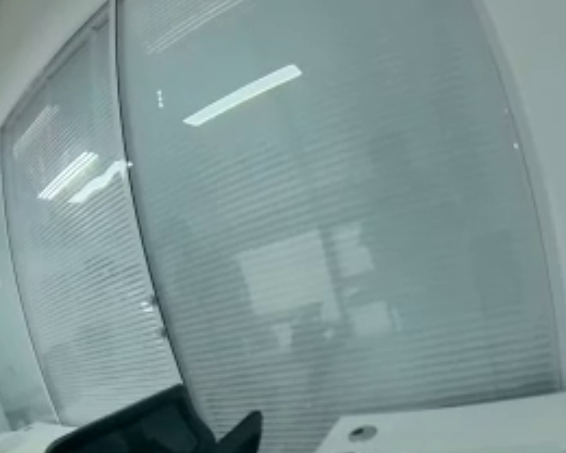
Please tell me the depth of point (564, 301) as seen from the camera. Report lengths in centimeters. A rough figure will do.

Roughly 49 cm

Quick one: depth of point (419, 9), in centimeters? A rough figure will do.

Roughly 66 cm

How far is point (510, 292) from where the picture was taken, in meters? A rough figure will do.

Roughly 0.55 m

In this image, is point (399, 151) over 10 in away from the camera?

Yes

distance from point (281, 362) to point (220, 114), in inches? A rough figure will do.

Roughly 26 in

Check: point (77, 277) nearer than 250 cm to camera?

Yes

